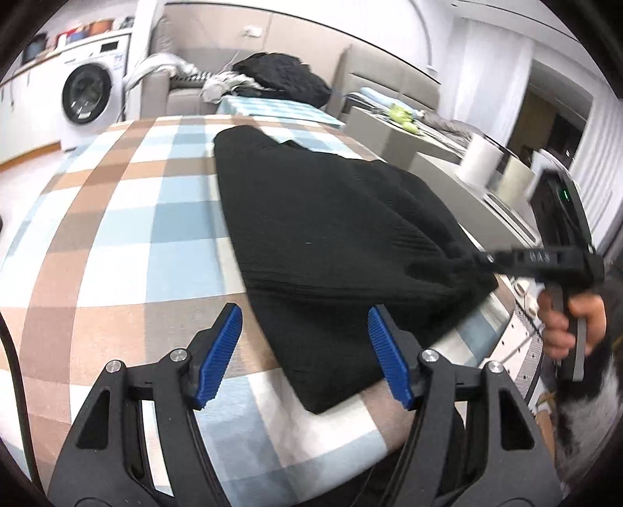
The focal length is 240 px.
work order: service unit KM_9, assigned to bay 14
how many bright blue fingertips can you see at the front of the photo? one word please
two
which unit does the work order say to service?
unit KM_9
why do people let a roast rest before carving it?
so it keeps its juices
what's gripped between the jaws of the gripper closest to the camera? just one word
nothing
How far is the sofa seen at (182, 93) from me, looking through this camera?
Around 53.9 inches.
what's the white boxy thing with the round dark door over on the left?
it's a front-loading washing machine.
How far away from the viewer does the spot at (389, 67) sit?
Around 100.2 inches.
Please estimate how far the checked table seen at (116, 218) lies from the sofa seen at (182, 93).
Around 68.6 inches.
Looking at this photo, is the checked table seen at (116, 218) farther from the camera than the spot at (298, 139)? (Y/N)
N.
